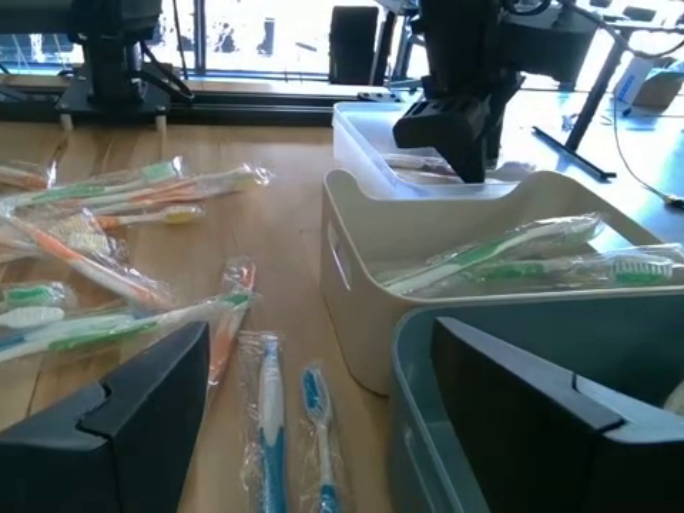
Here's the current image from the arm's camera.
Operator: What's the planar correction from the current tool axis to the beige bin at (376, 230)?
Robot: Right: 5.8 cm, then down: 4.8 cm.
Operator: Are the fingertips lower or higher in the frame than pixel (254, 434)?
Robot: Higher.
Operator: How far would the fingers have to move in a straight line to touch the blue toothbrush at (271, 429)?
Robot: About 14.6 cm.
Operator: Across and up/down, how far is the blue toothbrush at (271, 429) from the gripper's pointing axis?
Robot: Left: 1.8 cm, then down: 11.0 cm.
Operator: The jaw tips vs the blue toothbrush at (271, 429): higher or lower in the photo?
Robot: Higher.
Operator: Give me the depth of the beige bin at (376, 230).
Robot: About 34.9 cm.
